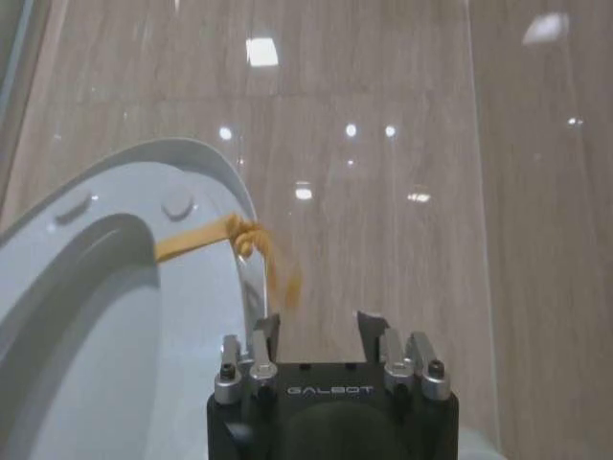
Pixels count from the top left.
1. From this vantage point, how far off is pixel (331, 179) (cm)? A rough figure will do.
I'd say 57 centimeters.
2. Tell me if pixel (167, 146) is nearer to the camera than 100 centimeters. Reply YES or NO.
YES.
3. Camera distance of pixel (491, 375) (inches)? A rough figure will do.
The camera is 18 inches from pixel (491, 375).
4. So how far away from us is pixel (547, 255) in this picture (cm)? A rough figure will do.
That's 34 centimeters.
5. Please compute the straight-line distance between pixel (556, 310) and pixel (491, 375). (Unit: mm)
~157 millimeters
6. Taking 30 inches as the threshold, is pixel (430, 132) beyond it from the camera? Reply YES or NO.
NO.
